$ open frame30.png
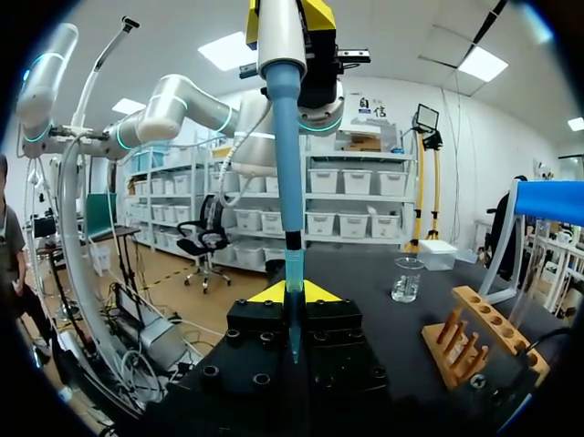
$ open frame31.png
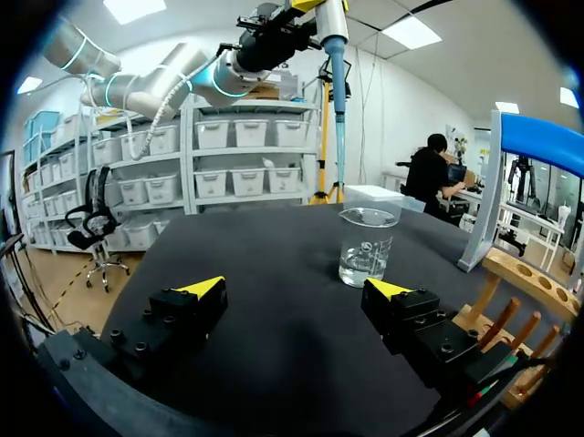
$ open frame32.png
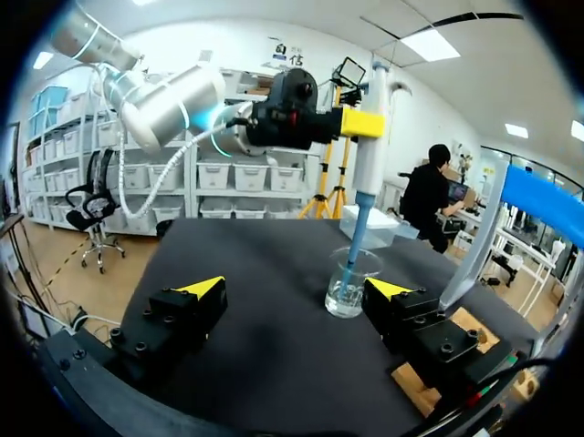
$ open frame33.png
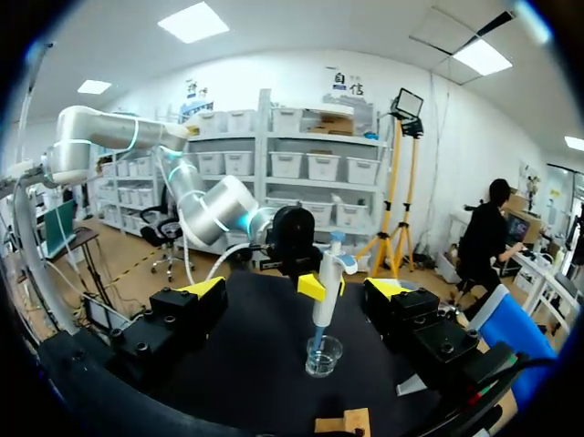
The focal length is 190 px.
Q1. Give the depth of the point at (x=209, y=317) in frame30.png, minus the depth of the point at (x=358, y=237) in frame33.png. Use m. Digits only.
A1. -0.82

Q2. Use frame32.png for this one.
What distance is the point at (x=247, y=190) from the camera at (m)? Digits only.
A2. 1.61

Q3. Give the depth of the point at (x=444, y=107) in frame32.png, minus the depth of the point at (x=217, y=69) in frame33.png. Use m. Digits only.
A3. 0.61

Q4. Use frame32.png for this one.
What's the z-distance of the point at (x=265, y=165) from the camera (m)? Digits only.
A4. 1.60

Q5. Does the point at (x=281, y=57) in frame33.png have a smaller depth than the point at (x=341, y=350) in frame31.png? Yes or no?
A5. No.

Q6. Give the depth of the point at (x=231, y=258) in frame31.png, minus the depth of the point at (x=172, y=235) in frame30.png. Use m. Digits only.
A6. -2.18

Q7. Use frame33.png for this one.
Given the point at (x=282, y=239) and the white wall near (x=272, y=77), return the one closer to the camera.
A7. point at (x=282, y=239)

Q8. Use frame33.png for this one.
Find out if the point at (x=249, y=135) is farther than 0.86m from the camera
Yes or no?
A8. Yes.

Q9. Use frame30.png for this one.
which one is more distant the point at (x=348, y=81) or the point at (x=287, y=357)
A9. point at (x=348, y=81)

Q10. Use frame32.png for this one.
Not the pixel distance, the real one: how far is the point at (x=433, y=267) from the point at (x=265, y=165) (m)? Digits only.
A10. 1.47

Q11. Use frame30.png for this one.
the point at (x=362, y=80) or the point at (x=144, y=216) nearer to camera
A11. point at (x=362, y=80)

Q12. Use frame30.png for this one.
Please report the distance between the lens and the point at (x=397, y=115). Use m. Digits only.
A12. 2.00

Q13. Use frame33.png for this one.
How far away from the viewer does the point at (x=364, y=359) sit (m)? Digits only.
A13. 0.31

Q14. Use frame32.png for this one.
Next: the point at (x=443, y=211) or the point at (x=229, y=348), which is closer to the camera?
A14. point at (x=229, y=348)

